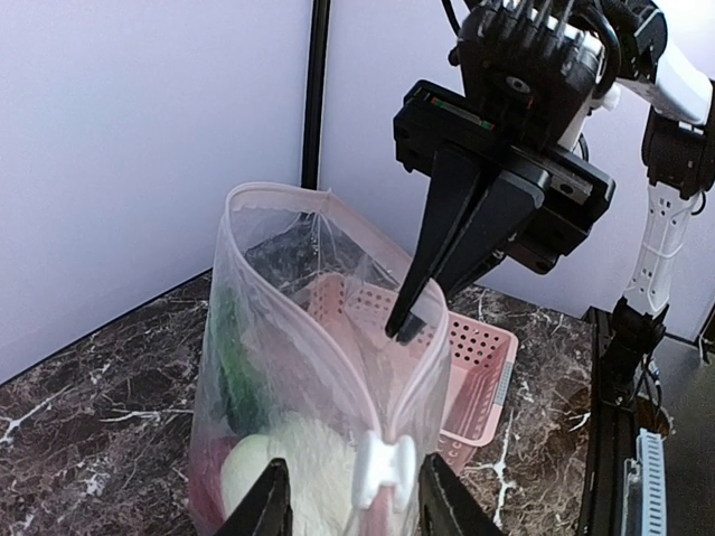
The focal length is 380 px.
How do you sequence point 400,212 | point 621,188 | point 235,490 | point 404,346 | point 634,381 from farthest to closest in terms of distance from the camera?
point 400,212, point 621,188, point 634,381, point 235,490, point 404,346

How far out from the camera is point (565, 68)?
7.6 centimetres

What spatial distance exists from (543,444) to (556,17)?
478 millimetres

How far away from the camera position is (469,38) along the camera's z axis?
0.087 metres

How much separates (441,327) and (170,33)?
635 mm

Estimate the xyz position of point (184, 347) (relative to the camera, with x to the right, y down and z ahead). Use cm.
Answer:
(-25.3, 11.6, 51.4)

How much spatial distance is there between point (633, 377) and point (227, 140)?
33.48 inches

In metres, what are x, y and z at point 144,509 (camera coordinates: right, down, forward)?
(-0.210, 0.241, 0.288)

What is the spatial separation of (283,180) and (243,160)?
151 millimetres

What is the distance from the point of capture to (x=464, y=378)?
20.18 inches

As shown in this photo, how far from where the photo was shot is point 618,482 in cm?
34.6

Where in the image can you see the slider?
(379,468)

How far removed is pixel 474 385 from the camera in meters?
0.500

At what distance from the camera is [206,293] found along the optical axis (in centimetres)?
64.4

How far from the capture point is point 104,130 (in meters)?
0.462

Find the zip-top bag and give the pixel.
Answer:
(256,289)

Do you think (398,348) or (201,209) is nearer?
(398,348)

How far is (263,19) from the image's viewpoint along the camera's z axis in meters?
0.651

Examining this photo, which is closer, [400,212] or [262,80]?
[262,80]
